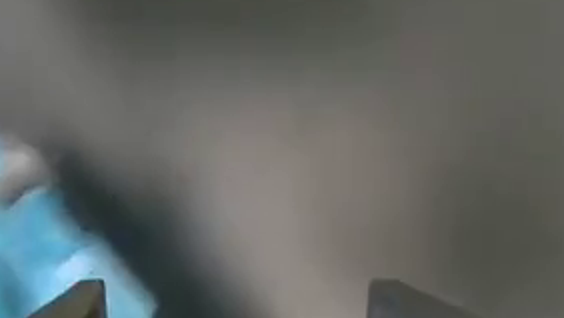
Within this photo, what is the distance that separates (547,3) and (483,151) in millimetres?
53

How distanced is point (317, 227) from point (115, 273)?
82mm

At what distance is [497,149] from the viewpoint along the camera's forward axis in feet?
0.77

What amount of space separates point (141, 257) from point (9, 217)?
0.216 ft

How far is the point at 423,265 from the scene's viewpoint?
0.772ft

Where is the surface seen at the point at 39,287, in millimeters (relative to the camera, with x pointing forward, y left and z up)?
(199, 79, -42)

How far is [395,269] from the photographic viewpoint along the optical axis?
238mm

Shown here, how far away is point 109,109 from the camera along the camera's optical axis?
10.50 inches

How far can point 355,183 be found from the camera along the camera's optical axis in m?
0.24

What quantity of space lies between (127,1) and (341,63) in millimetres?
93

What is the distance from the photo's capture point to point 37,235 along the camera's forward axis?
219 mm

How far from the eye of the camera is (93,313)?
87 mm

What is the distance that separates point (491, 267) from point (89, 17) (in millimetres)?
186

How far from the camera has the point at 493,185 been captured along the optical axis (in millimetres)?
233

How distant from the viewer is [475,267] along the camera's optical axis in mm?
232

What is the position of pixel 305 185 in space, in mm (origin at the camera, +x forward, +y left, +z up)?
(247, -8, -10)

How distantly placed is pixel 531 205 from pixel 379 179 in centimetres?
5.0

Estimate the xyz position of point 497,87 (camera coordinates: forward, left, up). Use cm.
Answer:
(23.6, -7.1, 2.4)
